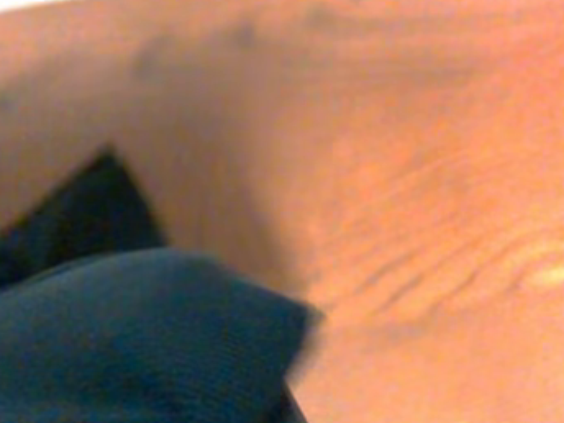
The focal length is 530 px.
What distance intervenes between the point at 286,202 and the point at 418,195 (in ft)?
0.375

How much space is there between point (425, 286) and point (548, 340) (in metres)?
0.106

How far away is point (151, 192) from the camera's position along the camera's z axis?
44.8 centimetres

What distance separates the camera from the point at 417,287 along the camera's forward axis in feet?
1.499

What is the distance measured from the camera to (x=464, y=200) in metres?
0.475

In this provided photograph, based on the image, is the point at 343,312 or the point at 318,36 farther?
the point at 318,36

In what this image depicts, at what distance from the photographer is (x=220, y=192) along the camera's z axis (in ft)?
1.488

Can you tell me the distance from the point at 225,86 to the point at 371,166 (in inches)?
5.78

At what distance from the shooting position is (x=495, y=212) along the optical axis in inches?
18.73

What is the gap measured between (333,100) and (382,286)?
16.6 centimetres

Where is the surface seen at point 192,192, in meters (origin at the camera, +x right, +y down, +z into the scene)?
(-0.077, -0.016, 0.451)

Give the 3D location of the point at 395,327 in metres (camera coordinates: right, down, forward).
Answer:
(0.091, 0.093, 0.449)

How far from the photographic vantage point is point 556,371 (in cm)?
45.7

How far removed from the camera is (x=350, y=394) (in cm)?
43.5

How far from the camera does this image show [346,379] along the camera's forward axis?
17.22 inches

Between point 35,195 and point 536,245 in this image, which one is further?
point 536,245

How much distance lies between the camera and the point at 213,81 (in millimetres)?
471

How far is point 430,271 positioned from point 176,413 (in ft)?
1.348

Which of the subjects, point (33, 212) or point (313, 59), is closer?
point (33, 212)

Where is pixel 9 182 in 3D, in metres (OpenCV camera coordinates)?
(-0.235, -0.025, 0.435)

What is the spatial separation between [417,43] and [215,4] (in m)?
0.190
